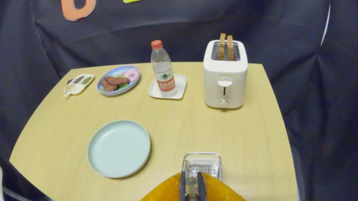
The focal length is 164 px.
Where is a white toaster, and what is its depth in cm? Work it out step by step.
Pixel: (225, 75)
Edge pixels: (203, 71), (247, 71)
Size in the image = 247 - 203 = 44 px
True size: about 11.4 cm
Distance = focal length * true size / size in the image = 164 * 11.4 / 44 = 42.5 cm
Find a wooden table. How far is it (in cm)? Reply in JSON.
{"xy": [191, 125], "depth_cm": 48.6}
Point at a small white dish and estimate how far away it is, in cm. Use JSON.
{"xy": [79, 85], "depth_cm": 68.5}
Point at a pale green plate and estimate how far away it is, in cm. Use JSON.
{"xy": [119, 148], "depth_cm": 42.4}
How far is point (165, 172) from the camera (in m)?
0.368
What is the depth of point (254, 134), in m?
0.438
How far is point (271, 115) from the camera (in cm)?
48.1
